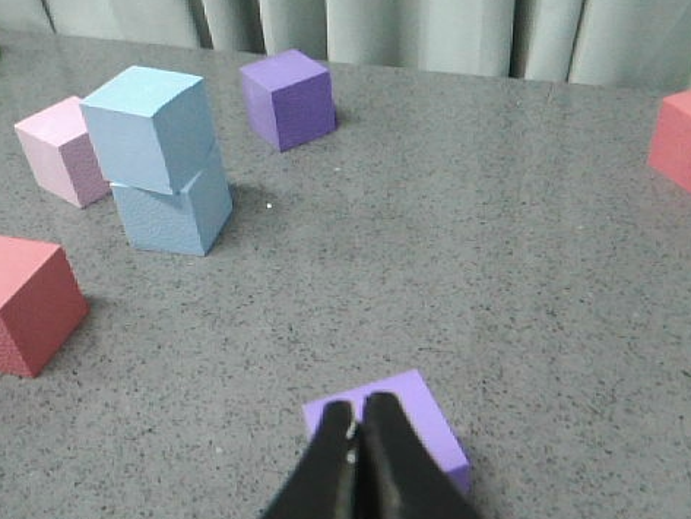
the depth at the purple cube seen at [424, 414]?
around 34.0 centimeters
